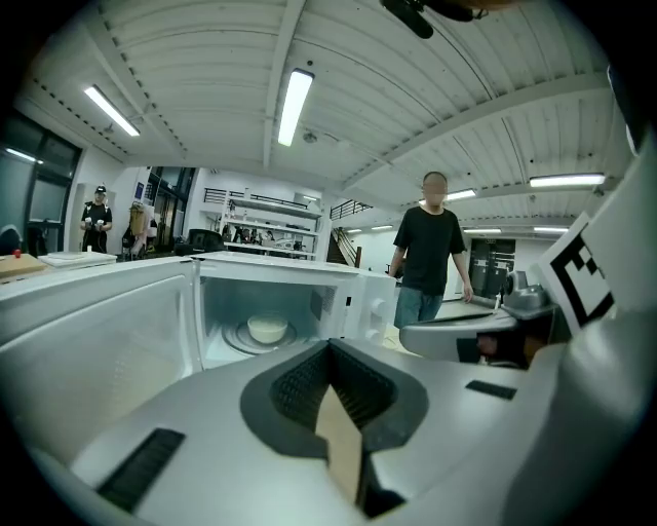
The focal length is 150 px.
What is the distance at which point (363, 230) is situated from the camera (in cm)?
561.7

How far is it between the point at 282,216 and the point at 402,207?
141.59 inches

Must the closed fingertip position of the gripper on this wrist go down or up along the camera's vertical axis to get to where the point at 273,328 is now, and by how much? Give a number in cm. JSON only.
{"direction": "down", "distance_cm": 10.5}

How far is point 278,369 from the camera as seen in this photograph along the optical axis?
0.211 ft

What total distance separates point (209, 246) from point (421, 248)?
1.655m

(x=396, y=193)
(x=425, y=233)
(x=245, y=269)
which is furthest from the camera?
(x=396, y=193)

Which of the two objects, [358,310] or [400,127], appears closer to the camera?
[358,310]

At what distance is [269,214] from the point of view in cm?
314.9

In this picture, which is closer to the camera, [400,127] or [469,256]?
[400,127]

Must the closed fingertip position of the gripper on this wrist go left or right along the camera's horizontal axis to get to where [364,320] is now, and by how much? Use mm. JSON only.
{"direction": "right", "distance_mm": 80}

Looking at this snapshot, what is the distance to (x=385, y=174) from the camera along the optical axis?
9.412 ft

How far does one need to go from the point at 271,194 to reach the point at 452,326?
5.320 metres

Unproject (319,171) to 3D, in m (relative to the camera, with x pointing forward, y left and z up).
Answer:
(3.220, 0.179, 2.134)

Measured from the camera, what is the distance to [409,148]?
1.866m

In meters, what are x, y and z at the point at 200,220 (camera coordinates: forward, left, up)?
(4.230, 4.217, 1.483)

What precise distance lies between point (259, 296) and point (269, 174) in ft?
11.464

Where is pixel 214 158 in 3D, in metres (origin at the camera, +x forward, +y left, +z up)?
(2.527, 2.452, 2.296)

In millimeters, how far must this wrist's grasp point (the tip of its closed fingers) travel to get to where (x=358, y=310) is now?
251

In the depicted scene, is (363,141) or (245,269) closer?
(245,269)

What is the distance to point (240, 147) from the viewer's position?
92.22 inches

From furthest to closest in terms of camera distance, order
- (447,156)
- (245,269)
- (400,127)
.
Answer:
(447,156) → (400,127) → (245,269)

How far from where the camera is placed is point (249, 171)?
2913mm

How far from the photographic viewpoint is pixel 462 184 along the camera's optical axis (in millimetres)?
2480

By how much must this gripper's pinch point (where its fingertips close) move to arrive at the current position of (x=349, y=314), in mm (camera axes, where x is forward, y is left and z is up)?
(253, -45, -67)

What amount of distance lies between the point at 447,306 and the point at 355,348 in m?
5.170

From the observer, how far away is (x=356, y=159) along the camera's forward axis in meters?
2.620

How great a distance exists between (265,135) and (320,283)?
2.677 metres
